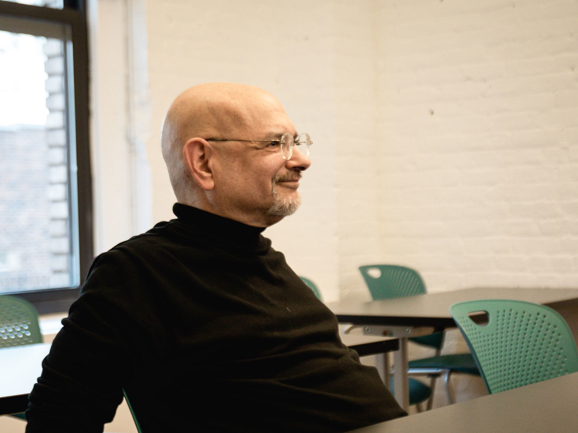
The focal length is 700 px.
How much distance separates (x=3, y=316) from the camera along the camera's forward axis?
2.22m

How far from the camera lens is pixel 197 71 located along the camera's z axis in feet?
11.8

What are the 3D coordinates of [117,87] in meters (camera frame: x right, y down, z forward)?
(-0.85, -0.64, 3.47)

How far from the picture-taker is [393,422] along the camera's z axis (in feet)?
3.38

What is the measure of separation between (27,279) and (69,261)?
0.73 ft

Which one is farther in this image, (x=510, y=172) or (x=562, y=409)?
(x=510, y=172)

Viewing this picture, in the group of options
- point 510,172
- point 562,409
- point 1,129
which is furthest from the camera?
point 510,172

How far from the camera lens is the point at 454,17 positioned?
3975 mm

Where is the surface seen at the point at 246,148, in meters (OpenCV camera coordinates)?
(-0.08, -0.13, 1.32)

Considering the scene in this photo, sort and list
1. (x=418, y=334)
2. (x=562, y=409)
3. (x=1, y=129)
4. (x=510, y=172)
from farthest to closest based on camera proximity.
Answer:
1. (x=510, y=172)
2. (x=1, y=129)
3. (x=418, y=334)
4. (x=562, y=409)

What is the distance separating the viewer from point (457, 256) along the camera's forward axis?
3.97 m

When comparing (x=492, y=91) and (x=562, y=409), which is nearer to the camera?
(x=562, y=409)

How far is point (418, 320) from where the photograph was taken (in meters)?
2.46

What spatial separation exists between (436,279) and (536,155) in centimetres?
87

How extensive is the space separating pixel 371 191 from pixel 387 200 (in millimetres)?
112

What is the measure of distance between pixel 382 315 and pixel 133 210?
153cm

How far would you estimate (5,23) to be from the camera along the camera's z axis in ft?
10.6

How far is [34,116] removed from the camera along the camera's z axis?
333 cm

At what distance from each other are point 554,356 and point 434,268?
7.52 feet

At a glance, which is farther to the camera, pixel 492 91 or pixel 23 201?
pixel 492 91

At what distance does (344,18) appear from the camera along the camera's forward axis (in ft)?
13.2

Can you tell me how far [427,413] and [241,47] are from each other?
2.97 meters

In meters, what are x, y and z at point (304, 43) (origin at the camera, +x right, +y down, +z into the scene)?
(0.08, -0.97, 3.93)
